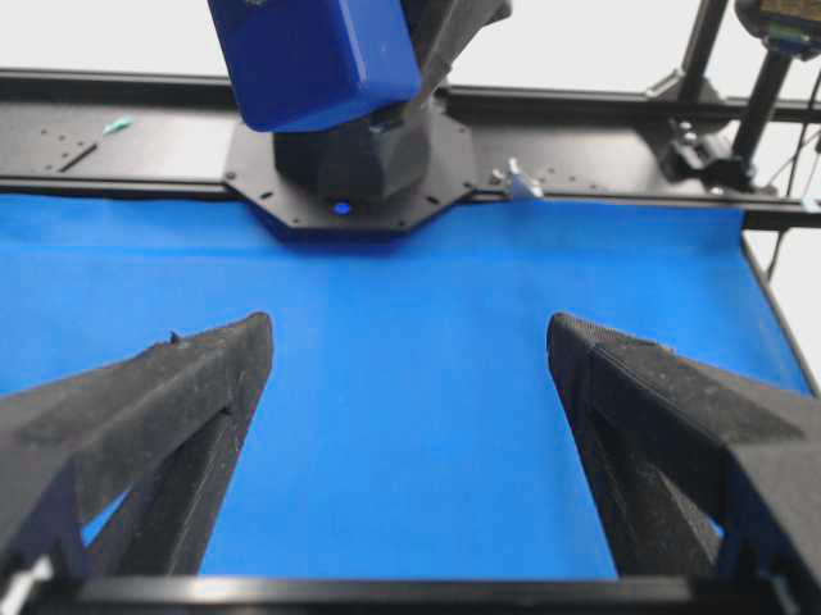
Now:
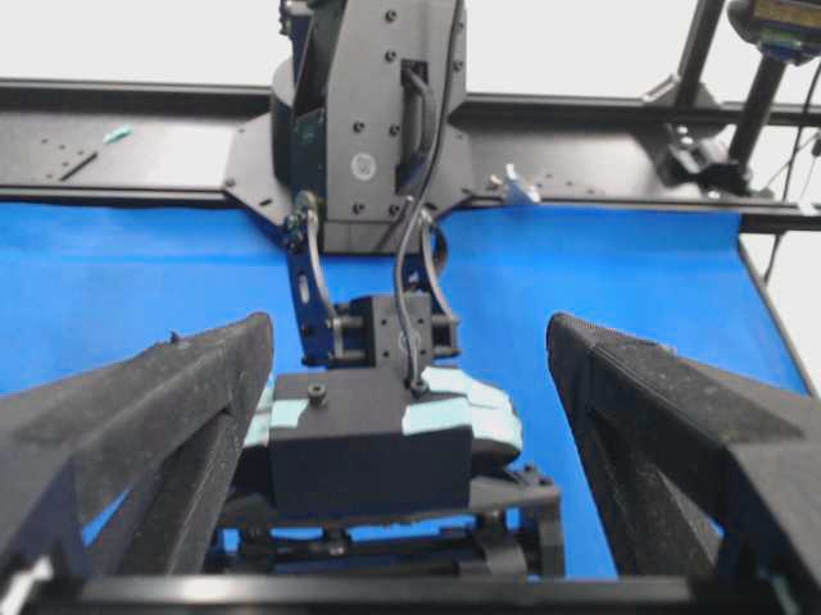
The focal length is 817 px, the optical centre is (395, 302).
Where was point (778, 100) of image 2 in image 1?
[782, 96]
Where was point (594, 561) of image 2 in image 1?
[595, 558]
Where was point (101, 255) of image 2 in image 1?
[101, 247]
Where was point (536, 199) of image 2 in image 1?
[539, 194]
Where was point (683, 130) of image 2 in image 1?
[686, 125]
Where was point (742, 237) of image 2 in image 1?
[745, 234]
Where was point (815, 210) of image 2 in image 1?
[817, 207]
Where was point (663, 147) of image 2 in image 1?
[667, 143]
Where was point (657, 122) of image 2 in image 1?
[660, 117]
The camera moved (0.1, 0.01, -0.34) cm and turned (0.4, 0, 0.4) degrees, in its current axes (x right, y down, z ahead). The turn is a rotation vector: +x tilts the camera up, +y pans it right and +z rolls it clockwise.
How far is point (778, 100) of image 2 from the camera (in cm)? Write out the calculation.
In image 1: (782, 96)
Lens distortion: small
Corrected for the turn = (782, 96) rotated by (-0.4, 0, -0.4) degrees = (780, 99)
Shift in x = 780 - 778 = 2 px, too small to triangulate
Estimated depth ~ 81.0 cm
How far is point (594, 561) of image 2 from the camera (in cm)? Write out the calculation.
In image 1: (595, 558)
Lens distortion: small
Corrected for the turn = (595, 558) rotated by (-0.4, 0, -0.4) degrees = (597, 563)
Shift in x = 597 - 594 = 3 px, too small to triangulate
Estimated depth ~ 44.7 cm
